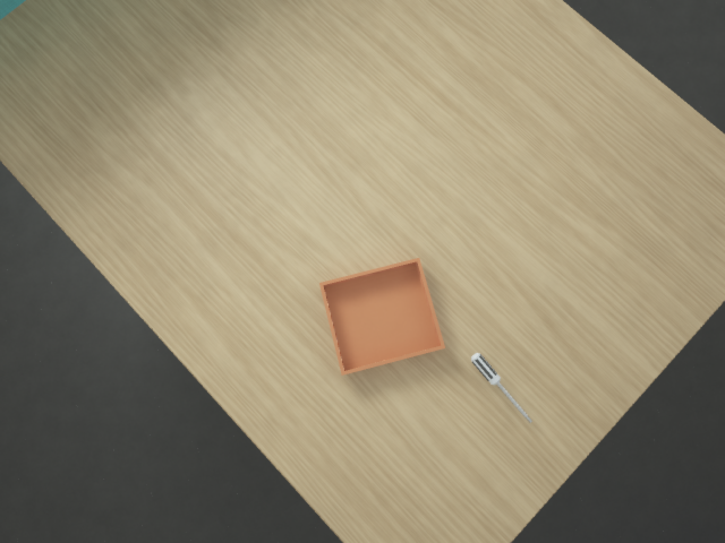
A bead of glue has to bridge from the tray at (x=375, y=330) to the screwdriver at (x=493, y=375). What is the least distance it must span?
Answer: around 4.0 cm
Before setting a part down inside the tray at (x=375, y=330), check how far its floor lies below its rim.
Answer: around 1.7 cm
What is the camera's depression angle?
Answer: around 79 degrees
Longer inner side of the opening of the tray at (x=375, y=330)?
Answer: around 13.6 cm
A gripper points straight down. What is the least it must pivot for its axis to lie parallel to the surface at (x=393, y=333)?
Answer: around 90 degrees
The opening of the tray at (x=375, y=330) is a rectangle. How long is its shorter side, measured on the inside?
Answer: around 12.1 cm
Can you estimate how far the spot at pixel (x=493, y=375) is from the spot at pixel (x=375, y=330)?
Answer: around 17.1 cm
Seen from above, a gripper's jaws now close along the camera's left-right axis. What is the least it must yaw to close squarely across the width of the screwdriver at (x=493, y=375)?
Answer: around 39 degrees
